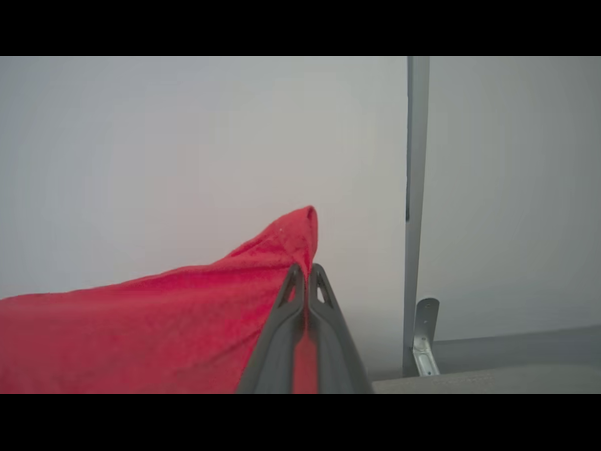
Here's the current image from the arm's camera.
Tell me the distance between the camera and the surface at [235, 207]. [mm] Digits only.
330
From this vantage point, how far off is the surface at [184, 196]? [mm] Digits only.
323
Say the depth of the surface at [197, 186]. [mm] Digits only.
316
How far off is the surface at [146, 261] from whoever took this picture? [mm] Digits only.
377
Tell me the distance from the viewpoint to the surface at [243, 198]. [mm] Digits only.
323
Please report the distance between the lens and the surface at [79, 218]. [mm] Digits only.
338
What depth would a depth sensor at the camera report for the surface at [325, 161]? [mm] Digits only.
299
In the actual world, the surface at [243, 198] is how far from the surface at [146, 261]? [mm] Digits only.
194
